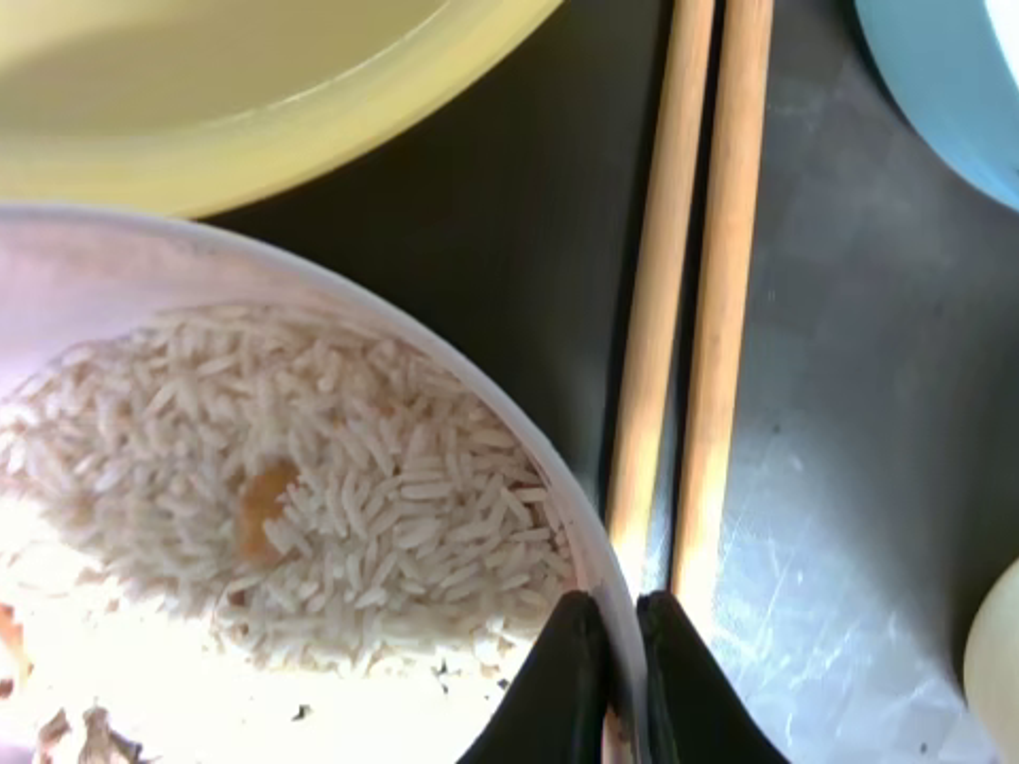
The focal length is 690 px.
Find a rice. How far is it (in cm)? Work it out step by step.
Pixel: (130, 442)
Edges: (265, 672), (270, 309)
Span in pixels = sqrt((270 - 265)**2 + (672 - 309)**2) = 363 px
Physical span ~ 5.7 cm
Depth = focal length * physical span / span in pixels = 690 * 5.7 / 363 = 10.8 cm
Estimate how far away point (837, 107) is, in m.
0.11
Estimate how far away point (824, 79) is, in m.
0.11
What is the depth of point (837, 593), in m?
0.13
